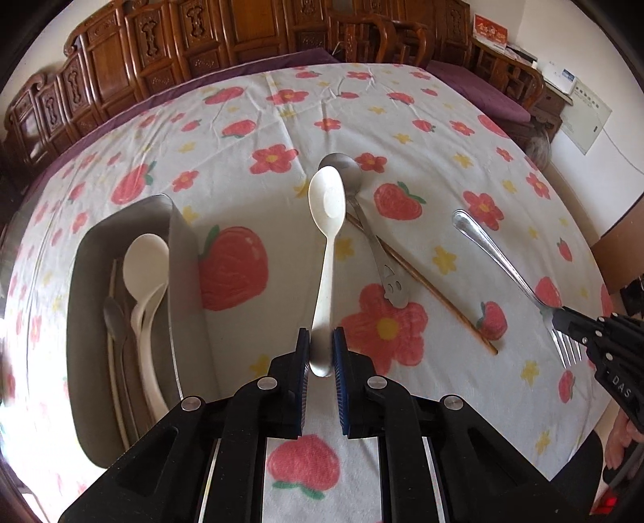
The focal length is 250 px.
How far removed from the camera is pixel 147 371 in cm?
13.4

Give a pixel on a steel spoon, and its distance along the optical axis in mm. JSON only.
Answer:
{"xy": [362, 225], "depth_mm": 209}

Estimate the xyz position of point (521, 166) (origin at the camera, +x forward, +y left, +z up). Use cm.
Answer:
(26.9, -31.8, 17.0)

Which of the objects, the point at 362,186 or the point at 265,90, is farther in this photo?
the point at 265,90

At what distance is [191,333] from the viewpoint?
0.468 ft

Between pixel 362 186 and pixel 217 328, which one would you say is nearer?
pixel 217 328

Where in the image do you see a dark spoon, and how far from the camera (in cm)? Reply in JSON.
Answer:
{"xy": [115, 322], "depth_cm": 15.6}

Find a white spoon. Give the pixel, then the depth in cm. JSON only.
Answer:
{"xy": [327, 225], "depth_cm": 17.2}

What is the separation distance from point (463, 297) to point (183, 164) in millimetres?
344

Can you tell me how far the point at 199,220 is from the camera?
0.218 meters

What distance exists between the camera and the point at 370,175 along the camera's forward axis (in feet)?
0.787

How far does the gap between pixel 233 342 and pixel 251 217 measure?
0.369 ft

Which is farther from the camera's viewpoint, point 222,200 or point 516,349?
point 222,200

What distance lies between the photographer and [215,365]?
0.162 m

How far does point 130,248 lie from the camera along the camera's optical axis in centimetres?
17.1

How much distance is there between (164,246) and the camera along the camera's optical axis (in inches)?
6.83

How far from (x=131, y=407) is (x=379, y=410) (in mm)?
205

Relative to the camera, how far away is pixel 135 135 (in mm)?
318

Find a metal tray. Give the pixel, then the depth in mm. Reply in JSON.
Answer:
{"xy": [183, 258], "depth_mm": 162}

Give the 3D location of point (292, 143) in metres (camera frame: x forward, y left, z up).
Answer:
(0.265, 0.035, 0.156)

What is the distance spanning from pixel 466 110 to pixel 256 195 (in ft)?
1.416
